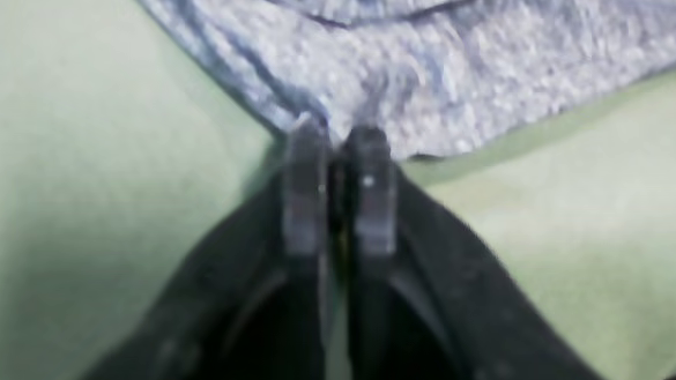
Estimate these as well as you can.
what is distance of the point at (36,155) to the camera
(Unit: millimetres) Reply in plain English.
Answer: 113 millimetres.
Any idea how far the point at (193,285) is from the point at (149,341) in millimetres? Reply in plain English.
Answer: roughly 11 millimetres
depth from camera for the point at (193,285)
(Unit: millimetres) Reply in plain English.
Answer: 79 millimetres from the camera.
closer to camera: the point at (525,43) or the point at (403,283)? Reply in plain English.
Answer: Looks like the point at (403,283).
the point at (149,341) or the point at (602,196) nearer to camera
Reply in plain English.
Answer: Closer: the point at (149,341)
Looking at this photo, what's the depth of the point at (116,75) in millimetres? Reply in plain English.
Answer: I'd say 117 millimetres.
